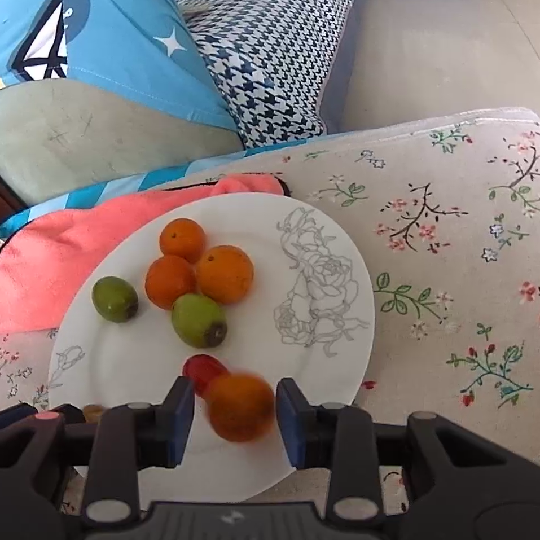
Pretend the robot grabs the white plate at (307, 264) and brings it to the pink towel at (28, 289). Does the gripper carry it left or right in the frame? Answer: left
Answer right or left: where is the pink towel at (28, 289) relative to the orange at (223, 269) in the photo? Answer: left
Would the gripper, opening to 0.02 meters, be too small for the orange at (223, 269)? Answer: yes
